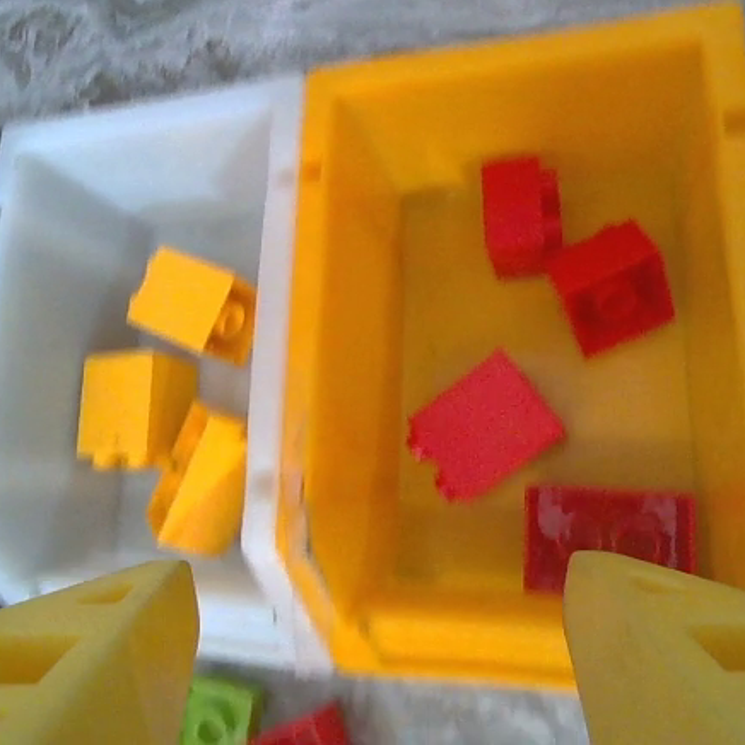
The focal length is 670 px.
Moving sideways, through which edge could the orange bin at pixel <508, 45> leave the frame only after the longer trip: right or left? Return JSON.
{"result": "left"}

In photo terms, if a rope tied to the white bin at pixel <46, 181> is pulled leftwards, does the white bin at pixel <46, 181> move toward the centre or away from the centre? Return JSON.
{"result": "away from the centre"}

